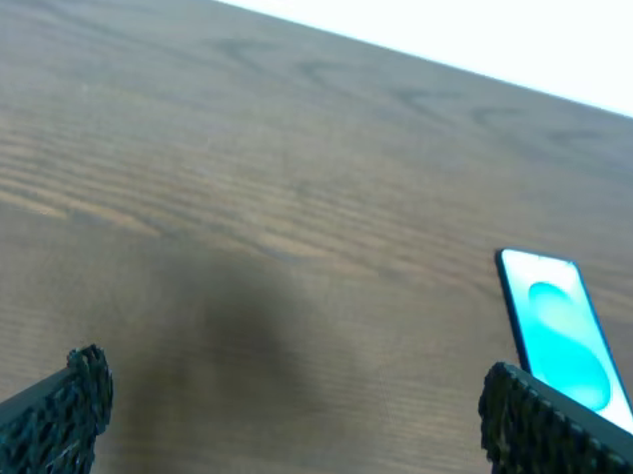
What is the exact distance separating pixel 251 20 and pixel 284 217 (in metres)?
0.287

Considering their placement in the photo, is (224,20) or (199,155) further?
(224,20)

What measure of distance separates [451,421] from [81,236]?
263 millimetres

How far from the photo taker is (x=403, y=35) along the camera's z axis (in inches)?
20.91

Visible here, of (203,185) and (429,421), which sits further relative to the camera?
(203,185)

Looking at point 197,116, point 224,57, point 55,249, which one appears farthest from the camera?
point 224,57

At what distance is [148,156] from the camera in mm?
329

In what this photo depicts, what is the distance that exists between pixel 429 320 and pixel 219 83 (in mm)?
285

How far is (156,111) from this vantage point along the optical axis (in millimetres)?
362

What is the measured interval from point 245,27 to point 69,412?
1.579 feet

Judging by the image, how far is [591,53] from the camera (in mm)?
546

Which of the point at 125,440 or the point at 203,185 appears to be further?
the point at 203,185

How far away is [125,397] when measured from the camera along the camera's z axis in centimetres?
22.6

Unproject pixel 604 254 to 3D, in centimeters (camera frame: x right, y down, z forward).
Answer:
(27.0, 1.7, 41.6)

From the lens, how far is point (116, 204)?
0.295 m

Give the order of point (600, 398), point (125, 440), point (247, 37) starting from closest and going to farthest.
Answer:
point (125, 440), point (600, 398), point (247, 37)

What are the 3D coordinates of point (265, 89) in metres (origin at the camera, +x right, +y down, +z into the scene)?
(-0.050, -0.144, 0.421)

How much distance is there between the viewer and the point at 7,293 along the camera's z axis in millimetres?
239

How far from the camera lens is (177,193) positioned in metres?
0.316

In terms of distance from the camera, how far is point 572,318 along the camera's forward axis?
0.342 m

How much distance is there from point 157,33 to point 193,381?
35.3 centimetres

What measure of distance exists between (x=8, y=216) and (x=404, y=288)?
27.4cm

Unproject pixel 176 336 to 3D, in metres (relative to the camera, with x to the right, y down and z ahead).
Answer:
(-0.083, 0.059, 0.254)
